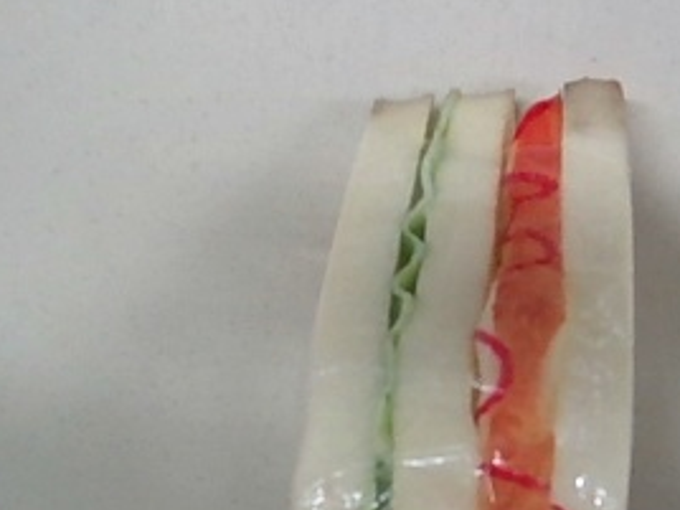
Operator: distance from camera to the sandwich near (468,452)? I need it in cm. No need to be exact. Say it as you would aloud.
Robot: Fourteen centimetres.
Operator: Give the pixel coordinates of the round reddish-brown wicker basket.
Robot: Round reddish-brown wicker basket not found.
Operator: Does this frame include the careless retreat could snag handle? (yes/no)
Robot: No.
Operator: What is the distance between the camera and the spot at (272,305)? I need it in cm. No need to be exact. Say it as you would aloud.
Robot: Twenty-two centimetres.
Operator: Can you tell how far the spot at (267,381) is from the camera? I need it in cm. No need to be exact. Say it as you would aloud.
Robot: Twenty-two centimetres.
